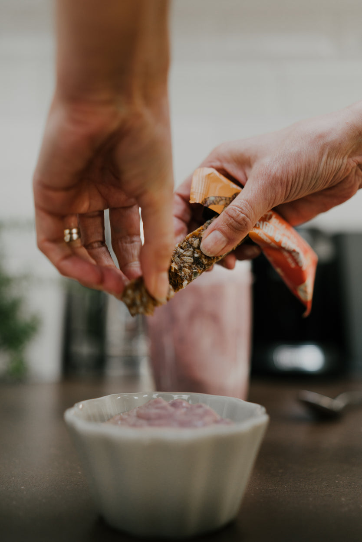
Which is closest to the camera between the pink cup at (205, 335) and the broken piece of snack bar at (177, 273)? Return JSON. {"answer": "broken piece of snack bar"}
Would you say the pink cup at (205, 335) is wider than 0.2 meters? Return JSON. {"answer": false}
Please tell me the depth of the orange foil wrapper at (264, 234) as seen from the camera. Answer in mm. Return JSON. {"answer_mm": 423}
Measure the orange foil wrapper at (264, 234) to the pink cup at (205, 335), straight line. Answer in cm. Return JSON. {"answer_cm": 15.4}
